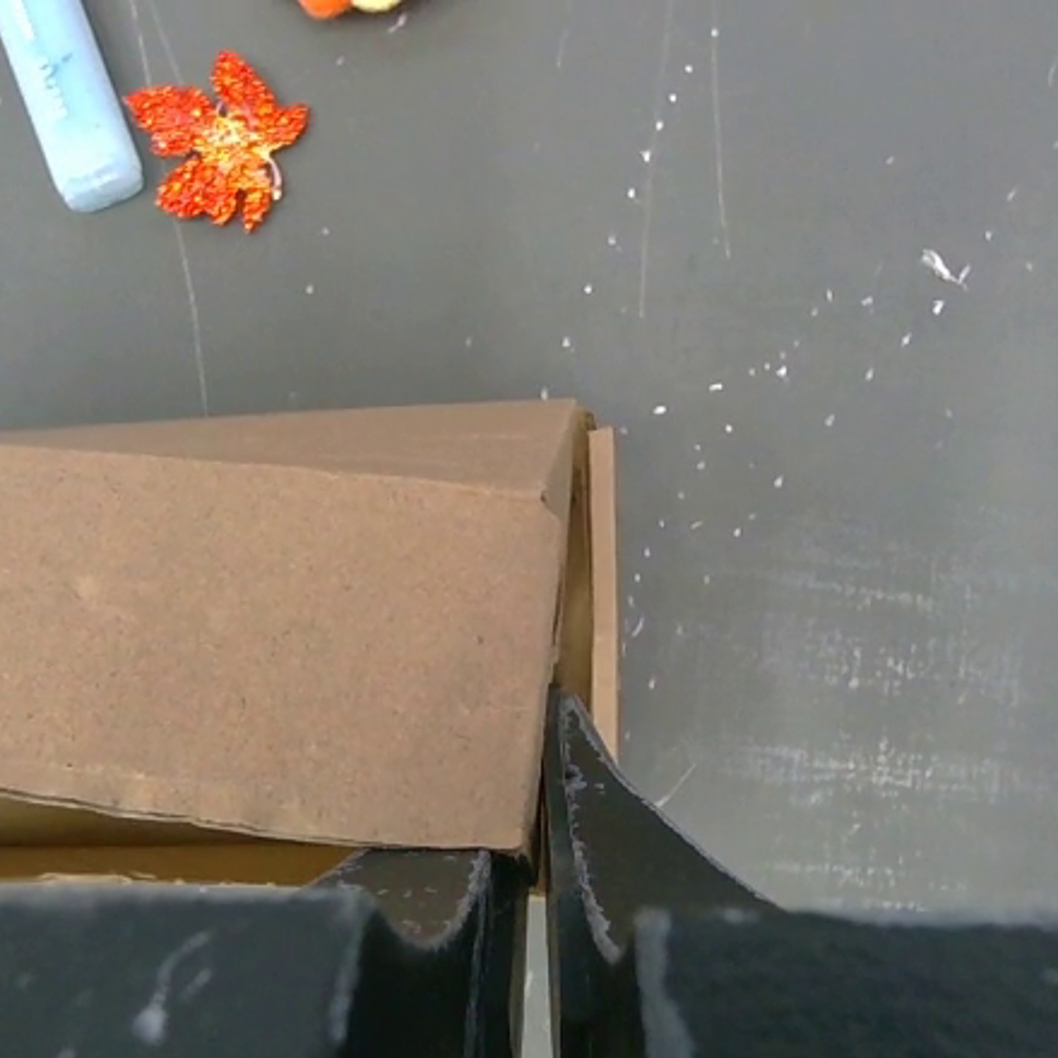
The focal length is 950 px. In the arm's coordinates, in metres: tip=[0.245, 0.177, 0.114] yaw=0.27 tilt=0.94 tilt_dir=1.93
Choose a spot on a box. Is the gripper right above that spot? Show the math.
Box: pixel (224, 648)
Spot straight below the gripper: (587, 685)
Gap right in the image ≈ -0.031 m
Gap up in the image ≈ 0.009 m
Image right, in the arm's axes = (cos(yaw), sin(yaw)) = (cos(0.27), sin(0.27)) = (0.964, 0.267)
Image up, in the arm's axes = (-sin(yaw), cos(yaw)) = (-0.267, 0.964)
Move = gap right × image right + gap up × image up = -0.031 × (0.964, 0.267) + 0.009 × (-0.267, 0.964) = (-0.032, 0.000) m
New position = tip + move = (0.245, 0.177) + (-0.032, 0.000) = (0.213, 0.177) m
Distance to move = √((-0.032)² + 0.000²) = 0.032 m
Lined up (within 0.02 m)? 0.032 ≥ 0.02, so no
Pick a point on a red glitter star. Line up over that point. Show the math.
Red glitter star: pixel (232, 138)
Spot straight below the gripper: (587, 685)
Gap right in the image ≈ -0.097 m
Gap up in the image ≈ 0.146 m
Image right, in the arm's axes = (cos(yaw), sin(yaw)) = (cos(0.27), sin(0.27)) = (0.964, 0.267)
Image up, in the arm's axes = (-sin(yaw), cos(yaw)) = (-0.267, 0.964)
Move = gap right × image right + gap up × image up = -0.097 × (0.964, 0.267) + 0.146 × (-0.267, 0.964) = (-0.132, 0.115) m
New position = tip + move = (0.245, 0.177) + (-0.132, 0.115) = (0.113, 0.292) m
Distance to move = √((-0.132)² + 0.115²) = 0.175 m
Lined up already (within 0.02 m)? 0.175 ≥ 0.02, so no
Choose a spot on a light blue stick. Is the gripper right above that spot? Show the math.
Light blue stick: pixel (44, 34)
Spot straight below the gripper: (587, 685)
Gap right in the image ≈ -0.145 m
Gap up in the image ≈ 0.171 m
Image right, in the arm's axes = (cos(yaw), sin(yaw)) = (cos(0.27), sin(0.27)) = (0.964, 0.267)
Image up, in the arm's axes = (-sin(yaw), cos(yaw)) = (-0.267, 0.964)
Move = gap right × image right + gap up × image up = -0.145 × (0.964, 0.267) + 0.171 × (-0.267, 0.964) = (-0.185, 0.126) m
New position = tip + move = (0.245, 0.177) + (-0.185, 0.126) = (0.060, 0.303) m
Distance to move = √((-0.185)² + 0.126²) = 0.224 m
Lined up (within 0.02 m)? 0.224 ≥ 0.02, so no
